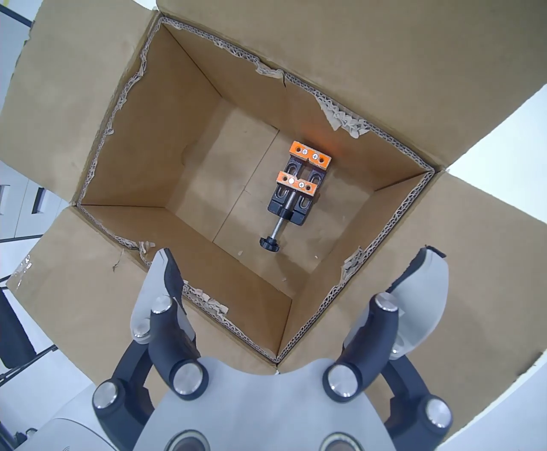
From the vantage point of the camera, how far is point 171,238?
0.301 metres

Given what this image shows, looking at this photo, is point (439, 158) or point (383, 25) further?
point (439, 158)

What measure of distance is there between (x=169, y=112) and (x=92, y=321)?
0.266 metres

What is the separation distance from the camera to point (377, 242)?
0.178m

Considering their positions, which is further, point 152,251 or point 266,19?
point 152,251

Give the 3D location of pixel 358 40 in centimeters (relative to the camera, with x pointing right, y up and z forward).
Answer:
(5.7, 12.3, 12.5)

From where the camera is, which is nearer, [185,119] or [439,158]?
[439,158]

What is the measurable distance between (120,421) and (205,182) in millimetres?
343

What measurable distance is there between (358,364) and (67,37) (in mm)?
364

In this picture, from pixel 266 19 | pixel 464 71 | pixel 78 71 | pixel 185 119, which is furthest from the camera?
pixel 185 119

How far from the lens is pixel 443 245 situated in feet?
0.521

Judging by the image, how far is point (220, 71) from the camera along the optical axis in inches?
9.41

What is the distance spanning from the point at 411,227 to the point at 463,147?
0.066 metres

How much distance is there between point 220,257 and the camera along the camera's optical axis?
1.100 feet

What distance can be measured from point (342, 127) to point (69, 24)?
0.301 metres

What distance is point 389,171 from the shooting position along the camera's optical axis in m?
0.212

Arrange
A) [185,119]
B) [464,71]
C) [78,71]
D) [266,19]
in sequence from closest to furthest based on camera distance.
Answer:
[464,71], [266,19], [78,71], [185,119]

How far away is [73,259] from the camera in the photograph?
0.225 metres

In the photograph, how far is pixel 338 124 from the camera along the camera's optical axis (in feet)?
0.603

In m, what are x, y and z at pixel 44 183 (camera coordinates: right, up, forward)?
(-0.268, 0.057, 0.230)

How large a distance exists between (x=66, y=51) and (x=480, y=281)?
0.443 metres

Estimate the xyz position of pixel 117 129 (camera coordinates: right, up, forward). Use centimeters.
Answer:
(-17.7, 11.8, 23.1)

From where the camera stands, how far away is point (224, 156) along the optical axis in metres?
0.355
